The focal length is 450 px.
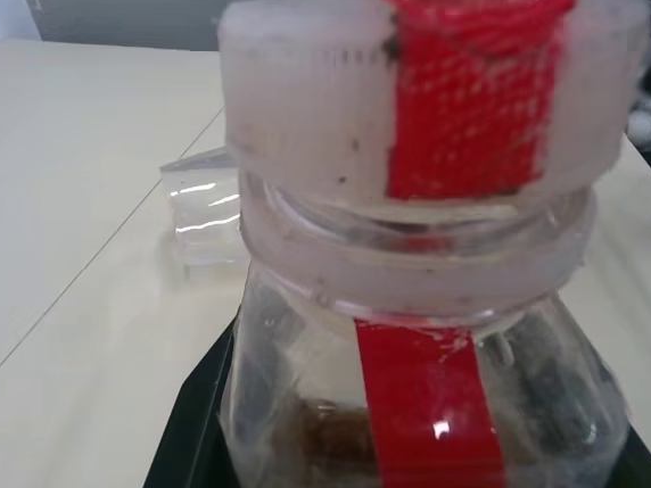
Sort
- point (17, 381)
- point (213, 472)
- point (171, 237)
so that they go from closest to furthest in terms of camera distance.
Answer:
point (213, 472)
point (17, 381)
point (171, 237)

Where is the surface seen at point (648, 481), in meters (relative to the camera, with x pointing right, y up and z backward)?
(0.045, -0.033, -0.061)

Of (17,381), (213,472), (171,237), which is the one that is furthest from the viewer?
(171,237)

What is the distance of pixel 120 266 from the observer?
0.271 m

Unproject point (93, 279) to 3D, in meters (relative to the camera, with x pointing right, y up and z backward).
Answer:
(-0.135, -0.021, -0.263)

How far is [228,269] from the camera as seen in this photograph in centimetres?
26.8

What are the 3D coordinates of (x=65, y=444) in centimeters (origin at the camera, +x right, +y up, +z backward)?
(-10.9, -8.4, -18.7)

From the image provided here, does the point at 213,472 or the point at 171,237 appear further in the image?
the point at 171,237

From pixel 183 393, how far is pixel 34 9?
0.806 meters

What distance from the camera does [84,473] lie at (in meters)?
0.177

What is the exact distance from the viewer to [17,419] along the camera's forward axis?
19.6 centimetres

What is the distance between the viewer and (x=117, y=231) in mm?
297

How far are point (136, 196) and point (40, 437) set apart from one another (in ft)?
0.598

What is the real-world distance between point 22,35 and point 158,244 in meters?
0.588

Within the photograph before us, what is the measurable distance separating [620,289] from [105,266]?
0.995 ft

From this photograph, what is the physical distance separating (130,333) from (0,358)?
61 millimetres

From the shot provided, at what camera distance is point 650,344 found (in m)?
0.223

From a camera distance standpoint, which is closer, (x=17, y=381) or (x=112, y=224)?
(x=17, y=381)

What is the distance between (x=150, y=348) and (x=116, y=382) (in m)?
0.022

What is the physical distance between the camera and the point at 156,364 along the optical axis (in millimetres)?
217

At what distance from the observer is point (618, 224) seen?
0.978 feet

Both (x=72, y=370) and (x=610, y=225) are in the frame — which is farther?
(x=610, y=225)

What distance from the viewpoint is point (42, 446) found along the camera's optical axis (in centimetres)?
18.6
